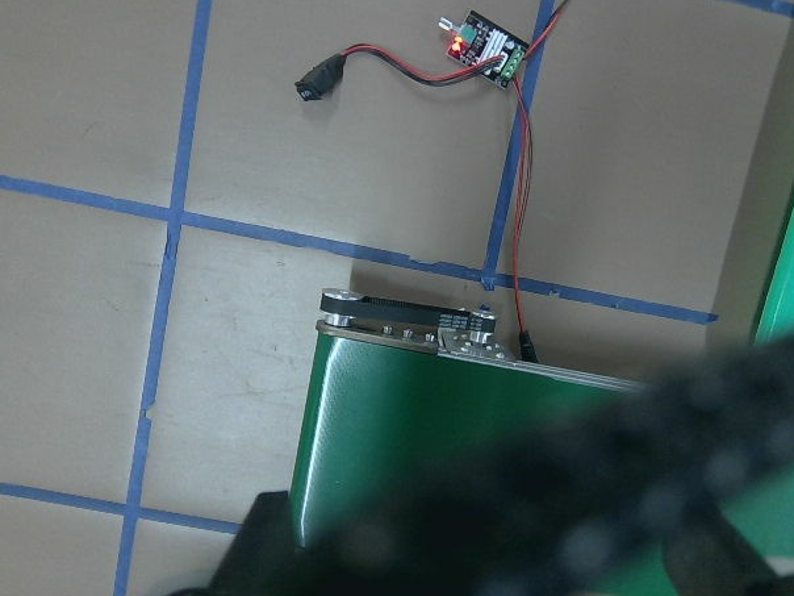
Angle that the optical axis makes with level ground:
80°
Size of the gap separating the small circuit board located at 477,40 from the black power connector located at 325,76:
3 inches
